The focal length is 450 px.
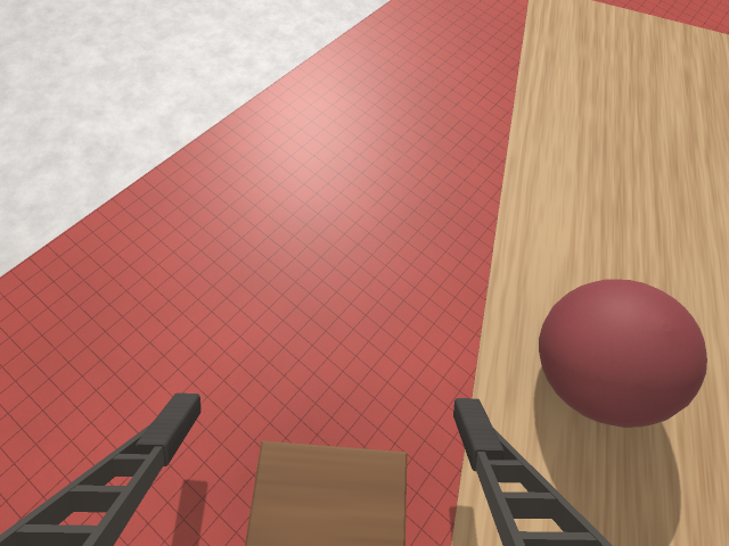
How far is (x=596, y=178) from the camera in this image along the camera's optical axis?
0.827 feet

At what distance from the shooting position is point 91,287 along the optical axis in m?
0.197

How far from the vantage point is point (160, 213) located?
217 mm

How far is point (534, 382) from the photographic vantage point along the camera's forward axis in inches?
7.74

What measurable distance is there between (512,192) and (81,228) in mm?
215

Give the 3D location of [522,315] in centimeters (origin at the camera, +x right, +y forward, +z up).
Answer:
(7.4, 21.0, -2.0)

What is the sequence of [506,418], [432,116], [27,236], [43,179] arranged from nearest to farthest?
[506,418] → [432,116] → [27,236] → [43,179]

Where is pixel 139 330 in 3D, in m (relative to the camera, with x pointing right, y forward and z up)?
(-0.096, 0.191, -0.025)

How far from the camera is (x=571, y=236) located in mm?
233

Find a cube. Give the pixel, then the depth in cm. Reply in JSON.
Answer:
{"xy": [327, 496], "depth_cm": 13.0}

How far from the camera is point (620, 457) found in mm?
186

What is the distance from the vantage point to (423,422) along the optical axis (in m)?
0.185

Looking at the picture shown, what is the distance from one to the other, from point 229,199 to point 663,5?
350mm

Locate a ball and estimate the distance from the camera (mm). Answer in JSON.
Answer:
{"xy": [622, 353], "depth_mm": 151}

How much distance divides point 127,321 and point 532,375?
0.584 feet

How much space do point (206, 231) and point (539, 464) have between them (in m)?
0.179

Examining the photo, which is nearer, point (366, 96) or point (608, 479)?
point (608, 479)

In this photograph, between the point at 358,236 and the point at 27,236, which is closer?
the point at 358,236

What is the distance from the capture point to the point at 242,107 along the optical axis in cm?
25.1
